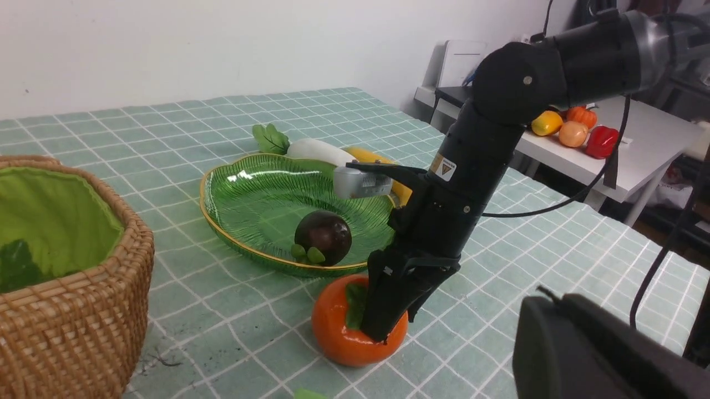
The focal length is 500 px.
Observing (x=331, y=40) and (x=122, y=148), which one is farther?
(x=331, y=40)

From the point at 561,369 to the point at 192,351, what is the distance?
398 mm

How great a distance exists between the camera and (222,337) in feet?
1.46

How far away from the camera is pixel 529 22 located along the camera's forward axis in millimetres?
1644

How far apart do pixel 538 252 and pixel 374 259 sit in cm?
38.2

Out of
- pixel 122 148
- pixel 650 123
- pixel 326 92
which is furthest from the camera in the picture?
pixel 650 123

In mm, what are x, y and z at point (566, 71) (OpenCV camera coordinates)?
(143, -92, 347)

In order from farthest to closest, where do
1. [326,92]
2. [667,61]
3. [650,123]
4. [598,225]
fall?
[650,123] → [326,92] → [598,225] → [667,61]

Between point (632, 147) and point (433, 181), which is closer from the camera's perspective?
point (433, 181)

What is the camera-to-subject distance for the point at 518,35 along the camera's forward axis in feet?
5.39

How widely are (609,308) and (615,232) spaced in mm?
241

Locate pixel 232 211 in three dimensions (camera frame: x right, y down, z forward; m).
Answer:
(-0.155, 0.007, 0.613)

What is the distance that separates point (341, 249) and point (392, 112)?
1.987 feet

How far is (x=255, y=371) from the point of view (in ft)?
1.39

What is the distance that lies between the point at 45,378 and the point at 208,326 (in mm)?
154

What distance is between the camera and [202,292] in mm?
481

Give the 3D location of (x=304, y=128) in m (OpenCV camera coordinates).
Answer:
(-0.096, -0.136, 0.881)

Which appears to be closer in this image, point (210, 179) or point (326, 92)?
point (210, 179)

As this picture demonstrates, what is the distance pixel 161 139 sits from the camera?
2.355 ft

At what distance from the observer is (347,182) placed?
1.311 feet

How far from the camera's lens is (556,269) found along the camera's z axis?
67.8 centimetres

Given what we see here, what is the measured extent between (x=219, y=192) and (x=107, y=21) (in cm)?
30.7

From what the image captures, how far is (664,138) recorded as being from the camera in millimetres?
1490
